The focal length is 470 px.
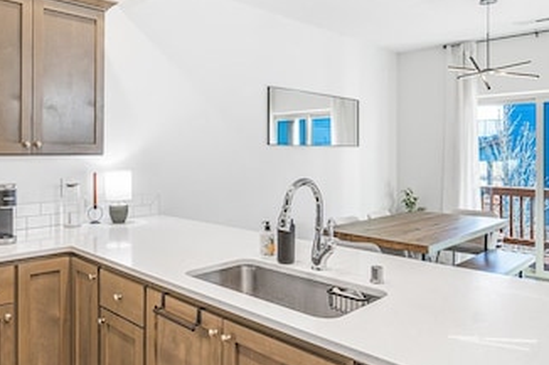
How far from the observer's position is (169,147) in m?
3.46

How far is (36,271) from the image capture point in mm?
2103

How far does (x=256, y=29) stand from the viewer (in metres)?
4.21

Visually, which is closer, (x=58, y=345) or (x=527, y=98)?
(x=58, y=345)

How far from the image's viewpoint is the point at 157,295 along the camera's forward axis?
174 cm

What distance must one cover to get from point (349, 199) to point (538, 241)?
2063 millimetres

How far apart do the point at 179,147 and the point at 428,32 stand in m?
3.24

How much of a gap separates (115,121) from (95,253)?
50.3 inches

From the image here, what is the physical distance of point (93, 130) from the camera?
8.88ft

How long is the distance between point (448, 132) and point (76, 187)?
4.62 metres

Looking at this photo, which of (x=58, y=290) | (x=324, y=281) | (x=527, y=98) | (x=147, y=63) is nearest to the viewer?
(x=324, y=281)

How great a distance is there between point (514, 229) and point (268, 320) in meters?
5.23

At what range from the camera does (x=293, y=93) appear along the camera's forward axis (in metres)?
4.61

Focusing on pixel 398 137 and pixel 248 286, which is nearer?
pixel 248 286

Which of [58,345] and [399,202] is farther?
[399,202]

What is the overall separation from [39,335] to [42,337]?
0.07ft

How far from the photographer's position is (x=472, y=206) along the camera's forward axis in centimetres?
584

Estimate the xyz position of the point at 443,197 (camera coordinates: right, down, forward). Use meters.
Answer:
(1.96, 0.16, 5.99)

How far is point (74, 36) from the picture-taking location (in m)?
2.56

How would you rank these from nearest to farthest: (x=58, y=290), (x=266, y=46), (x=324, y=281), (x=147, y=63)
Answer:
(x=324, y=281) < (x=58, y=290) < (x=147, y=63) < (x=266, y=46)

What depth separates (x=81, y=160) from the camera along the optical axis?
2.90 meters

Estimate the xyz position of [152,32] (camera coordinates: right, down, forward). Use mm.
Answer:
(-912, -1112, 3320)

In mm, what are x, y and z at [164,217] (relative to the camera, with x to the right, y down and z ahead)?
(-802, 249, 3285)
